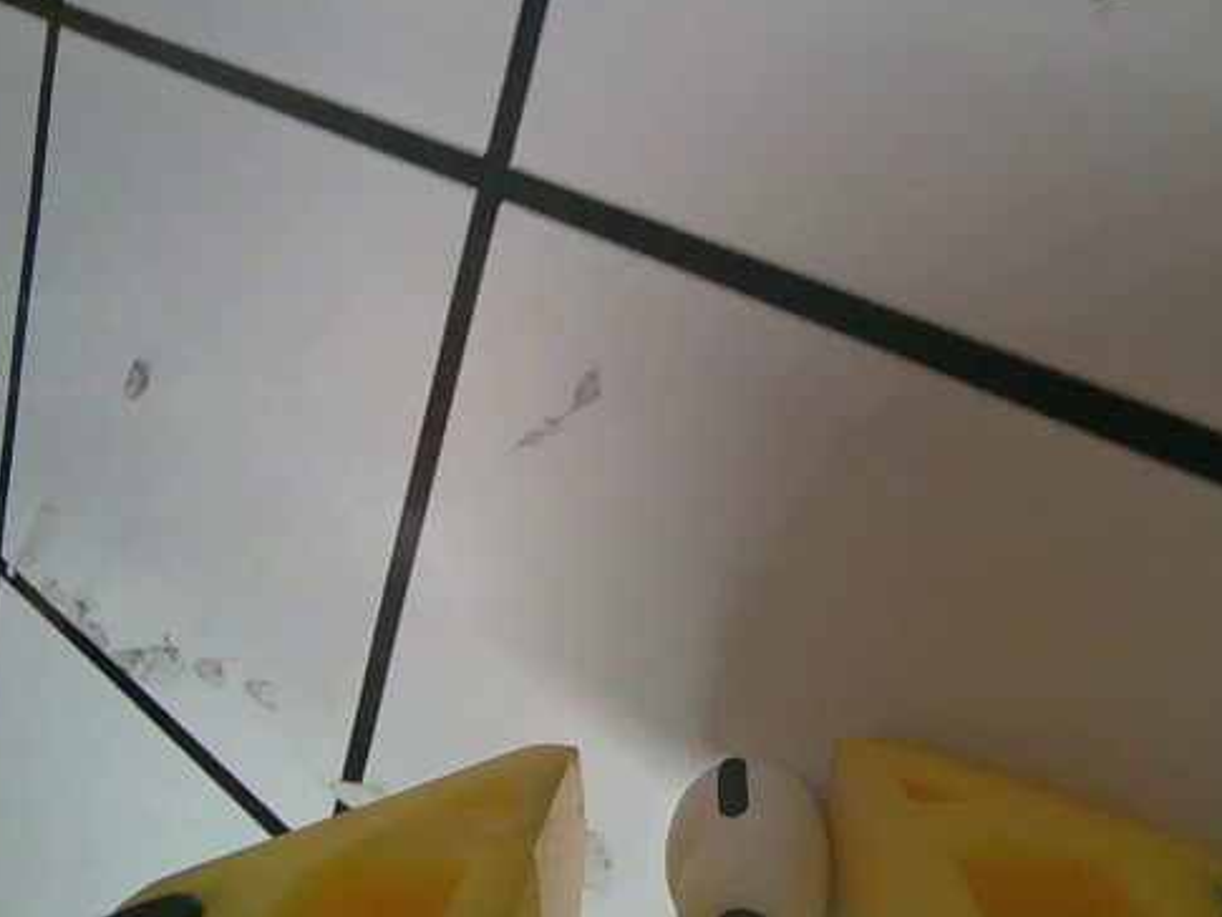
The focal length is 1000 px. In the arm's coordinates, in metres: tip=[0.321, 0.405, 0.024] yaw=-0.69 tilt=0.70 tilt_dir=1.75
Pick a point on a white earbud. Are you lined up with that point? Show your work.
White earbud: at (749, 882)
Spot straight below the gripper: (711, 790)
Offset right in the picture: about 0.006 m
Offset up in the picture: about -0.006 m
Picture right, in the arm's axes = (cos(yaw), sin(yaw)) = (cos(-0.69), sin(-0.69)) = (0.771, -0.637)
Picture up, in the arm's axes = (-sin(yaw), cos(yaw)) = (0.637, 0.771)
Move = offset right * picture right + offset up * picture up = 0.006 * (0.771, -0.637) + (-0.006) * (0.637, 0.771) = (0.001, -0.008) m
Target = tip + move = (0.321, 0.405) + (0.001, -0.008) = (0.322, 0.397) m
Distance to move = sqrt(0.001^2 + (-0.008)^2) = 0.008 m
Lined up (within 0.02 m)? 0.008 < 0.02, so yes
